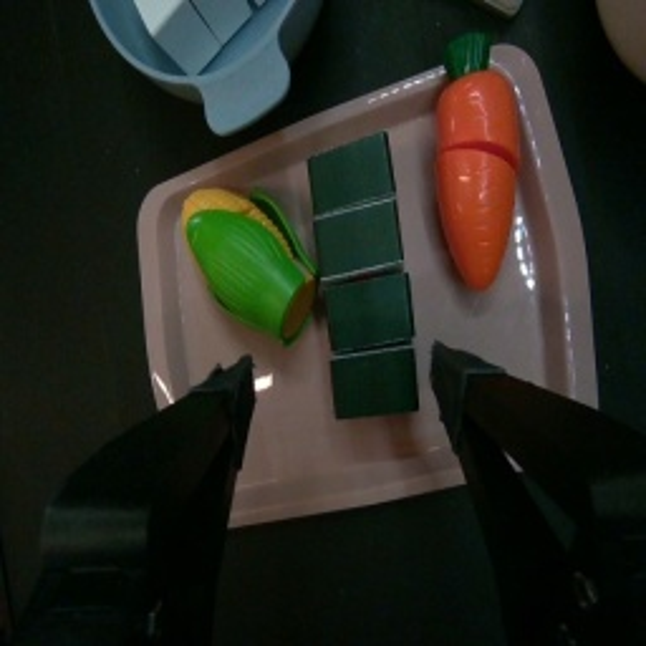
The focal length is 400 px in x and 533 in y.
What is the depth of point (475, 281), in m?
0.181
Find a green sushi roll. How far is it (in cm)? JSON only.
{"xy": [246, 261], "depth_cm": 18.1}
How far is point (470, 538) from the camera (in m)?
0.200
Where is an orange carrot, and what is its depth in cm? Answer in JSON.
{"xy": [475, 157], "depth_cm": 16.9}
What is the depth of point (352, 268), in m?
0.177
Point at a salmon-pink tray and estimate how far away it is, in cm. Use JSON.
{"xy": [271, 425], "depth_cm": 21.9}
